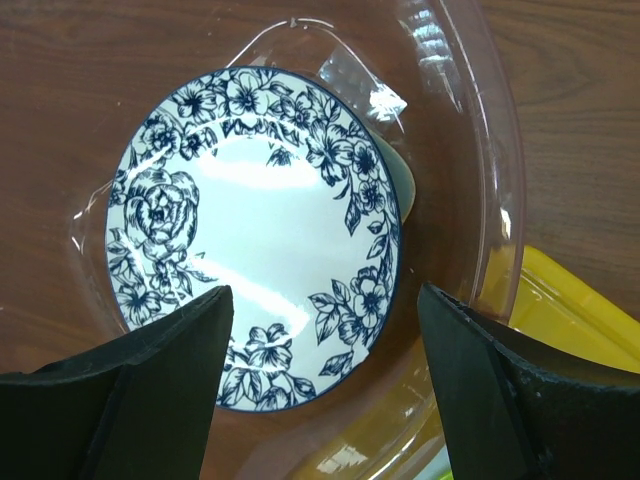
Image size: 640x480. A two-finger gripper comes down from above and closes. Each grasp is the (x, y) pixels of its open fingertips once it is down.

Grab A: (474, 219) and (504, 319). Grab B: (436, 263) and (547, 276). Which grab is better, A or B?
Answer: B

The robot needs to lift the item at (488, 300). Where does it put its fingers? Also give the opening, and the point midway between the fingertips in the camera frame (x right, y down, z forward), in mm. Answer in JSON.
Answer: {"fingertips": [[448, 187], [544, 177]], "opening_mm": 39, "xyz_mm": [72, -27, 168]}

